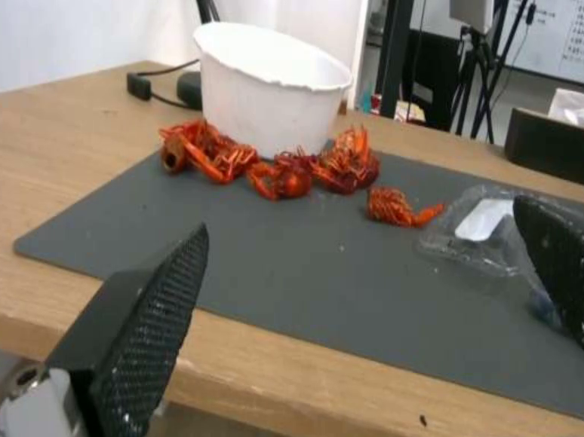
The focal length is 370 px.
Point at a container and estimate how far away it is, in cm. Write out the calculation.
Pixel: (274, 89)
Edges: (201, 65), (334, 120)
Apparent size = √((334 − 201)² + (120 − 65)²) = 144 px
Physical size ≈ 17.9 cm
Depth = focal length × physical size ÷ apparent size = 370 × 17.9 ÷ 144 = 46.0 cm
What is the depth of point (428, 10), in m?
2.602
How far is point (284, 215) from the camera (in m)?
0.385
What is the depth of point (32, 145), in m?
0.419
